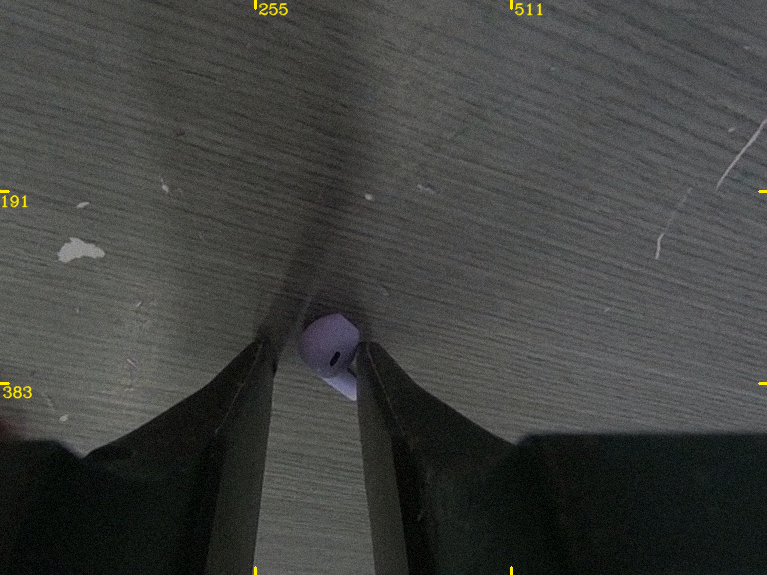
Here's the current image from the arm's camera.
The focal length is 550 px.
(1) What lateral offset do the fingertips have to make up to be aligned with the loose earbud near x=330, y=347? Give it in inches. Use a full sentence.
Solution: The lateral offset of the loose earbud near x=330, y=347 from the gripper fingertips is 0.2 inches to the right.
